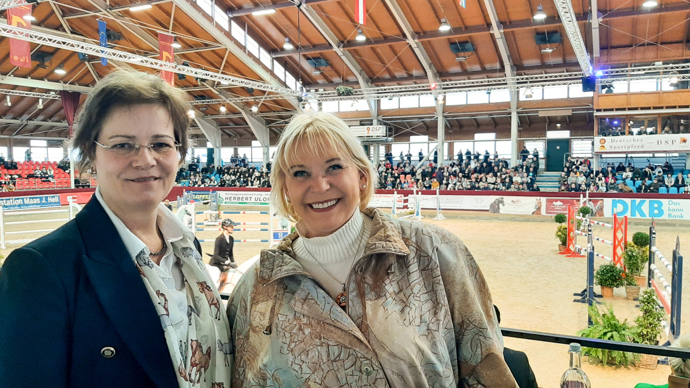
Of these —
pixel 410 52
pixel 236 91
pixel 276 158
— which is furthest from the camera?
pixel 236 91

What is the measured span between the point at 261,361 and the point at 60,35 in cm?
2144

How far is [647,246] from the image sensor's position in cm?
689

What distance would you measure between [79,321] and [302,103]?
22.5m

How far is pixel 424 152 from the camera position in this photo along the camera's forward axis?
1035 inches

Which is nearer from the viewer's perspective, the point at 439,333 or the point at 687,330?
the point at 439,333

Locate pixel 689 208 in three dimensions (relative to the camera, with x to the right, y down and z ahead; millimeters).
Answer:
(10762, 454, 14039)

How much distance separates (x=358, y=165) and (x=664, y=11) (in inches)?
707

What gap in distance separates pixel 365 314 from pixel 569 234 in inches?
383

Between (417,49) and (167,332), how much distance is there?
62.3 ft

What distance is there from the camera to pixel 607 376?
415 centimetres

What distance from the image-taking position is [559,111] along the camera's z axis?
21.6 meters

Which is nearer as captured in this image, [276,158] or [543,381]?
[276,158]

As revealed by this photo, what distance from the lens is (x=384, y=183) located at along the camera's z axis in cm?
2155

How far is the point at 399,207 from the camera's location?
1719cm

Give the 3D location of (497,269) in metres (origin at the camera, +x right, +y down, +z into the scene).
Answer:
(2.86, 1.41, 8.45)

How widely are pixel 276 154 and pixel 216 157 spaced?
99.1 feet

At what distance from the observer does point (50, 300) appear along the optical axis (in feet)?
3.38

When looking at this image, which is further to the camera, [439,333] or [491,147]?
[491,147]

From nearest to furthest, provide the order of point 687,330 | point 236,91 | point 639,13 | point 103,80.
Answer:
point 103,80 → point 687,330 → point 639,13 → point 236,91

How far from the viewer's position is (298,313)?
4.39ft

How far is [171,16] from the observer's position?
1677 cm

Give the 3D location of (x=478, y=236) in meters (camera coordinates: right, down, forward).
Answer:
(3.65, 1.18, 12.29)
